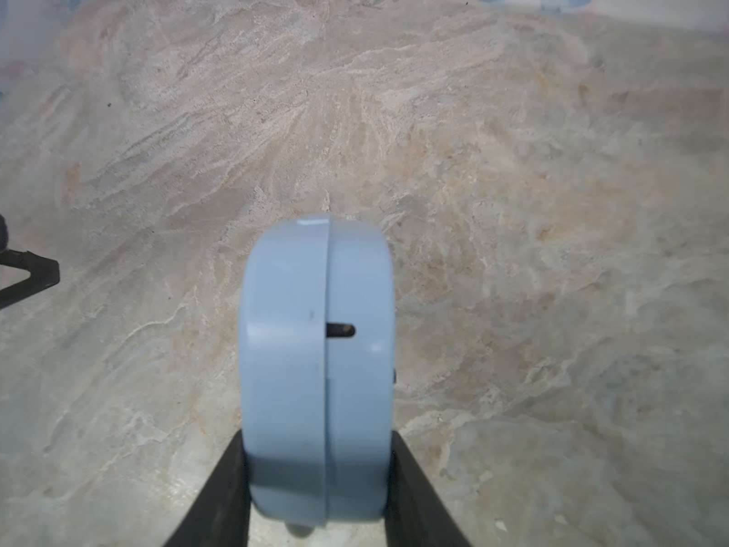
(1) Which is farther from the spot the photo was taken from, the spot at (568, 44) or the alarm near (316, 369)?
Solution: My answer is the spot at (568, 44).
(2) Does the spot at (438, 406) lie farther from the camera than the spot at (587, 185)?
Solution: nope
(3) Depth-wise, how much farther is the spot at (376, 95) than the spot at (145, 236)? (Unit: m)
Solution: Something like 0.072 m.
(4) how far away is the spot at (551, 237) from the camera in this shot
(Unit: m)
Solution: Estimated at 0.325 m.
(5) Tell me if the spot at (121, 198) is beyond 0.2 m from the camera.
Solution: yep
